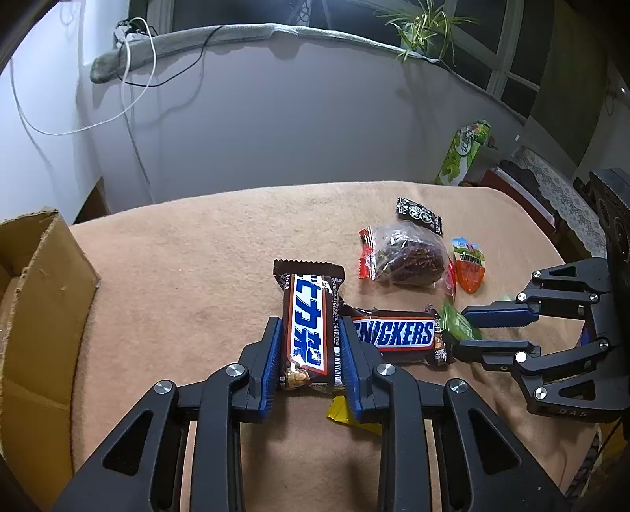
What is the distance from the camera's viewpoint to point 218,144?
0.507 metres

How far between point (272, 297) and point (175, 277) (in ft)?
0.214

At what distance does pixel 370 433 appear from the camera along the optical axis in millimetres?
96

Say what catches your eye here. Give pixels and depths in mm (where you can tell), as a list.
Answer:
- white cable (128, 108)
- black cable (201, 54)
- grey wall (276, 130): 523 mm
- green carton (464, 154): 642 mm
- spider plant (423, 23)
- brown bar (311, 327): 110 mm

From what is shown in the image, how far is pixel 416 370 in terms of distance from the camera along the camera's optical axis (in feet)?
0.396

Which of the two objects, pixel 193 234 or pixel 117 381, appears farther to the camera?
pixel 193 234

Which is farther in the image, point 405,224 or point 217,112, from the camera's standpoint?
point 217,112

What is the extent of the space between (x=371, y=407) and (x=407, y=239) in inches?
4.50

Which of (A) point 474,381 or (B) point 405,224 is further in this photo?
(B) point 405,224

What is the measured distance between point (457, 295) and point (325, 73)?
0.543m

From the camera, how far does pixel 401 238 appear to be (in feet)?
0.510

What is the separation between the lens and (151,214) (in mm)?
172

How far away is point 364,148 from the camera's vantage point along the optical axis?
24.64 inches

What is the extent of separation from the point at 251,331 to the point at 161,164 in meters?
0.569

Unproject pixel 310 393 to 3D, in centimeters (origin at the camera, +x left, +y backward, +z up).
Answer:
(0.0, -10.8, -6.5)

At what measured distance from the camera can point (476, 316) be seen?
13.5cm

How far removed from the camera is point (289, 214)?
190 mm

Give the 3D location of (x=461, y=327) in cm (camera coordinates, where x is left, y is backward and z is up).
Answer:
(-10.0, -13.3, -4.3)
